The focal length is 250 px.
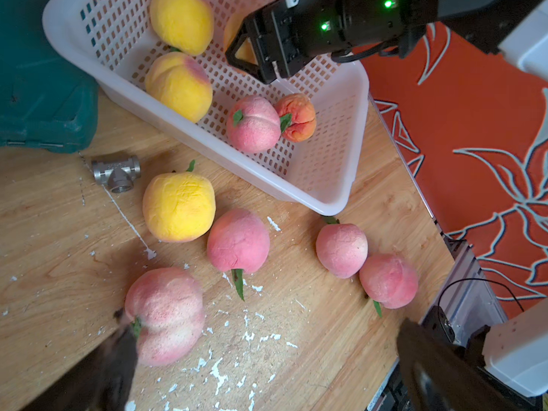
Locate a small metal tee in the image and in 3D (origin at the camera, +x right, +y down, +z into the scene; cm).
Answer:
(116,174), at (-16.9, -3.2, 25.8)

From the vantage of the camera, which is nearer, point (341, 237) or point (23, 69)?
point (23, 69)

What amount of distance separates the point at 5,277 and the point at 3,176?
0.262 feet

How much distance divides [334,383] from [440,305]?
0.29m

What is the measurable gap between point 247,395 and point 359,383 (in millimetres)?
189

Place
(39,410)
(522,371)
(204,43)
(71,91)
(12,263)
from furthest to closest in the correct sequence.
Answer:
1. (522,371)
2. (204,43)
3. (71,91)
4. (12,263)
5. (39,410)

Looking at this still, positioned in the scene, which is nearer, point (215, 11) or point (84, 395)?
point (84, 395)

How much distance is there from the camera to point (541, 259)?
0.57 meters

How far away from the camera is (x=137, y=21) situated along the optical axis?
28.1 centimetres

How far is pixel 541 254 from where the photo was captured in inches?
22.12

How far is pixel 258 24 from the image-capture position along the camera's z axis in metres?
0.25

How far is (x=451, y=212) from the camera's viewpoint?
0.63 m

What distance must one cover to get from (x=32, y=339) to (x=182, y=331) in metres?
0.12

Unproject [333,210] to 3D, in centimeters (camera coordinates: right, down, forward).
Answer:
(7.1, 0.5, 30.9)

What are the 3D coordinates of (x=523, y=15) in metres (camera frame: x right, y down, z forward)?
(0.173, -0.124, 0.180)

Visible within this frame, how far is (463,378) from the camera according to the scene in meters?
0.07

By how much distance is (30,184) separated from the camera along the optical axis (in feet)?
0.70

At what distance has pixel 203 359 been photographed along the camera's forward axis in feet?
1.01
